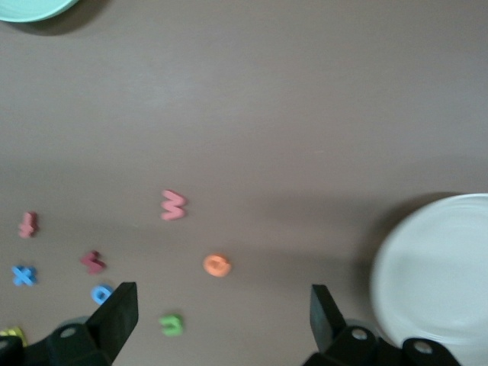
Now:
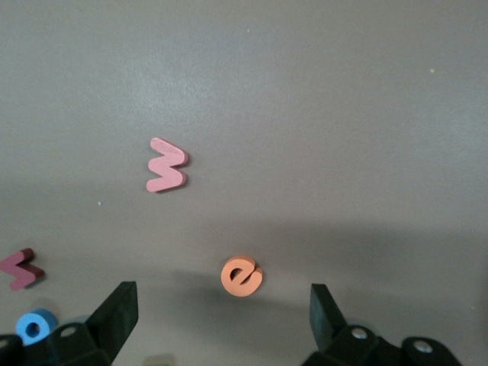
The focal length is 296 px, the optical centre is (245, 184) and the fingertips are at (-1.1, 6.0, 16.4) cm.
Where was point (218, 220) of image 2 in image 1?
[204, 235]
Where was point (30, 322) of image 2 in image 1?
[99, 292]
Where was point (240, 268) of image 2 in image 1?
[218, 261]
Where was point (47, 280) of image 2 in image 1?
[107, 268]
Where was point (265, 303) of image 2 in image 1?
[233, 281]
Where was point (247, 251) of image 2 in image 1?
[222, 251]
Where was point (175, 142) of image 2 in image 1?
[177, 192]
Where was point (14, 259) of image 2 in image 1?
[87, 256]
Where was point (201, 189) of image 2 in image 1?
[194, 218]
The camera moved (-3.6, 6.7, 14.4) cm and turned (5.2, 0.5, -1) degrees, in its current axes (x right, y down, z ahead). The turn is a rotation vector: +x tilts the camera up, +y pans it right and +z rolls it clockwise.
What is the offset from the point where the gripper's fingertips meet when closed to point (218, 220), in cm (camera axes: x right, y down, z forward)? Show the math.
In image 1: (204, 235)
Lens distortion: small
Without the rotation = (204, 235) rotated by (-5.2, -0.5, 1) degrees = (199, 262)
Parallax in y = 262 − 220 = 42 px
Pixels from centre = 262 − 184 = 78 px
Depth = (focal length × move down − pixels from centre × move ahead) / parallax = (296 × 6.7 − 78 × 14.4) / 42 = (1983.2 − 1123.2) / 42 = 860 / 42 = 20.5 cm
Right of the camera = (x − centre x) × depth / focal length = (218 − 245) × 20.5 / 296 = -1.9 cm
Down from the camera = (y − centre y) × depth / focal length = (220 − 184) × 20.5 / 296 = 2.5 cm
From the fingertips = (right, down, depth) − fingertips = (-1.9, 2.5, 20.5) − (-1.1, 6.0, 16.4) = (-0.8, -3.5, 4.1) cm
Between the fingers? no
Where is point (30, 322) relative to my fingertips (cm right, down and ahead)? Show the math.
In image 1: (99, 292)
Lens distortion: small
Without the rotation = (99, 292) rotated by (-5.2, -0.5, 1) degrees = (88, 321)
Parallax in x = 88 − 30 = 58 px
Pixels from centre = 88 − 245 = -157 px
Depth = (focal length × move right − pixels from centre × move ahead) / parallax = (296 × (-3.6) − (-157) × 14.4) / 58 = (-1065.6 − (-2260.8)) / 58 = 1195.2 / 58 = 20.6 cm
Right of the camera ≈ -15.2 cm
Down from the camera ≈ 9.7 cm
From the fingertips = (right, down, depth) − fingertips = (-15.2, 9.7, 20.6) − (-1.1, 6.0, 16.4) = (-14.1, 3.7, 4.2) cm
Between the fingers? no
